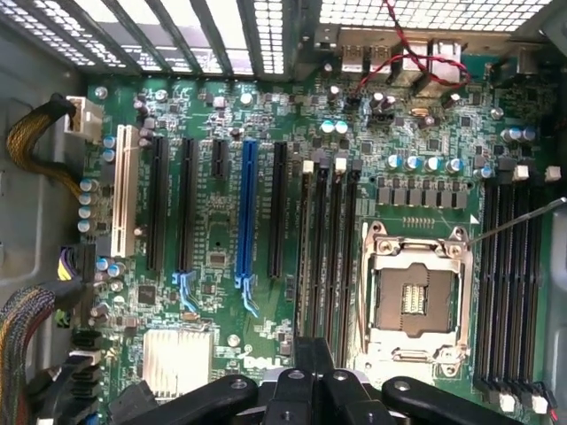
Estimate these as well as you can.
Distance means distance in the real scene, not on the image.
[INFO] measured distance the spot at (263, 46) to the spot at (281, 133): 6.1 cm
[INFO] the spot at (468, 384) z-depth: 23.5 cm
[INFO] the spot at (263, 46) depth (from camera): 18.8 cm
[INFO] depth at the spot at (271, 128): 23.7 cm
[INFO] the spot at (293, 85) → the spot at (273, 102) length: 1.8 cm
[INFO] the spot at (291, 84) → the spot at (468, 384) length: 23.7 cm
